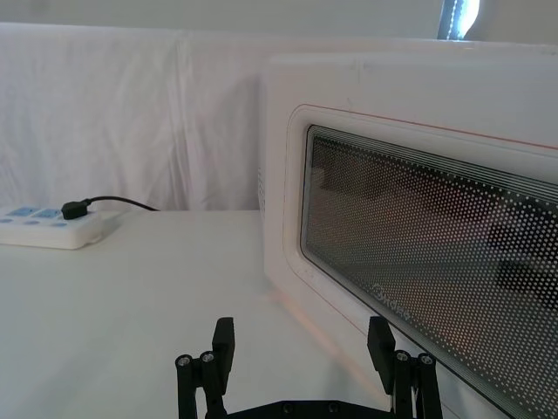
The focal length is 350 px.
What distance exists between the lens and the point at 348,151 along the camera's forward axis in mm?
263

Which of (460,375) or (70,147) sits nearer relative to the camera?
(460,375)

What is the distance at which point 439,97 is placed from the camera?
0.185 meters

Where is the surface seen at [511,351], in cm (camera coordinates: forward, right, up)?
(18.1, 12.1, -7.5)

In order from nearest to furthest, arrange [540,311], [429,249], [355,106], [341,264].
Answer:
[540,311]
[429,249]
[355,106]
[341,264]

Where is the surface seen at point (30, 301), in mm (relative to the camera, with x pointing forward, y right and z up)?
(365, -269, -98)

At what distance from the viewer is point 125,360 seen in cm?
29.3

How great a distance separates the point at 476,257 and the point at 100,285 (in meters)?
0.384

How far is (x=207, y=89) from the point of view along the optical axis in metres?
0.602

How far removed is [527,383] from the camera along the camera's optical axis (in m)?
0.176

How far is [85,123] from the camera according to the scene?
23.41 inches

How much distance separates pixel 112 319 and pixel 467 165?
34.0 cm

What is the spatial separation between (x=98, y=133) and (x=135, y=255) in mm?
271

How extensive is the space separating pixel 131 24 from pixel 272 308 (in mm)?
671

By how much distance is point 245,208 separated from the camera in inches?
27.31

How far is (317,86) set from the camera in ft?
0.884

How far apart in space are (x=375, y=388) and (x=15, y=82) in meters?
0.678

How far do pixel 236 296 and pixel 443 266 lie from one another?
237 mm

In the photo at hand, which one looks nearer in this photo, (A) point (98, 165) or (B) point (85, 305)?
(B) point (85, 305)

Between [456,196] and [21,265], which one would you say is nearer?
[456,196]

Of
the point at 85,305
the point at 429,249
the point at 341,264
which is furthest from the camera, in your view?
the point at 85,305

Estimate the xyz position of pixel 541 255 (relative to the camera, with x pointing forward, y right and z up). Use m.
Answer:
(0.164, 0.125, -0.022)

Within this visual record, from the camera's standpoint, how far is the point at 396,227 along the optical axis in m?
0.237
